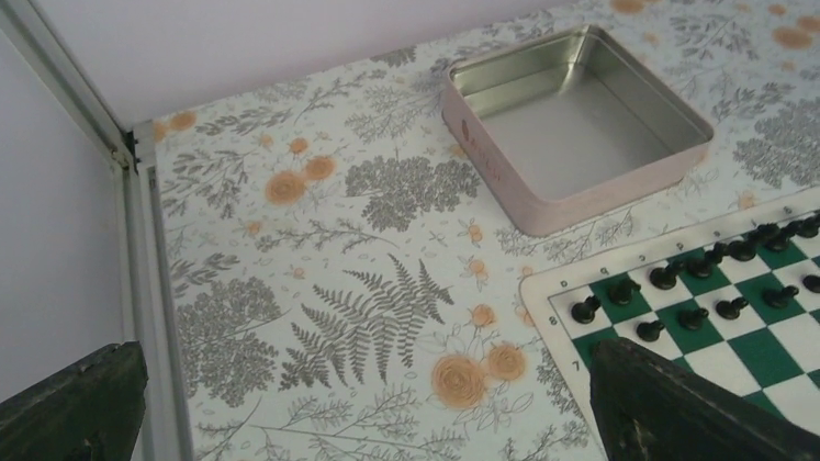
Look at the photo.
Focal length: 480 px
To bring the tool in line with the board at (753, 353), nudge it right.
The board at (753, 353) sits 356 mm from the camera.
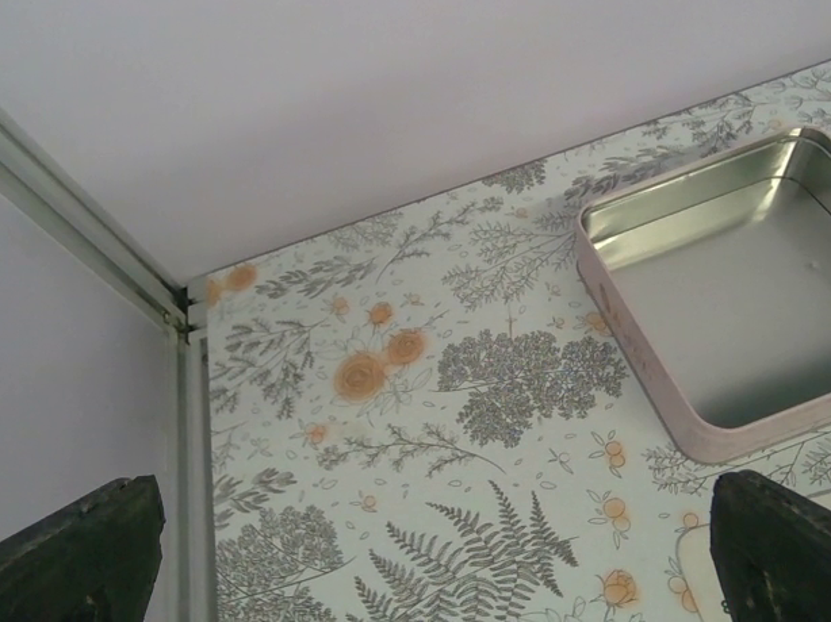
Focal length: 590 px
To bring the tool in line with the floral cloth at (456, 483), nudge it right.
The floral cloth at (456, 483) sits 382 mm from the camera.
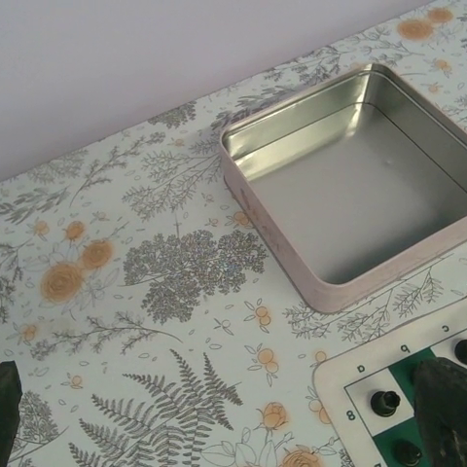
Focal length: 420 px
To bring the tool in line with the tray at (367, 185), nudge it right.
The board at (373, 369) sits 318 mm from the camera.
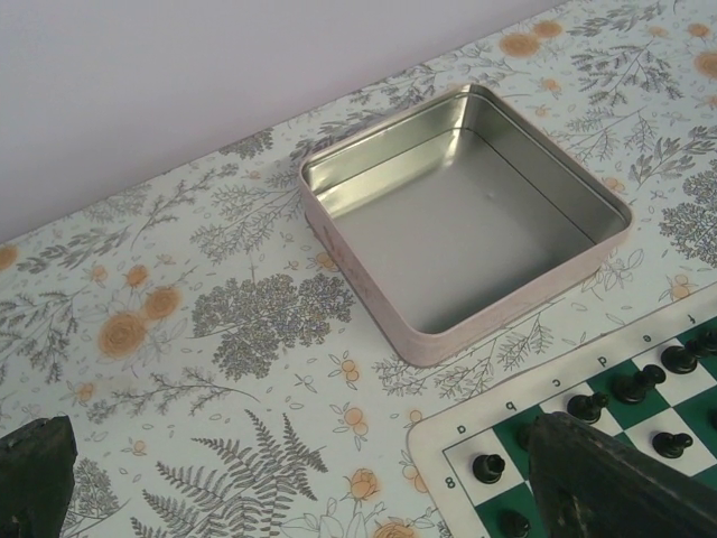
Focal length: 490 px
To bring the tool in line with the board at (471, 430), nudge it right.
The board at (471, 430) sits 324 mm from the camera.
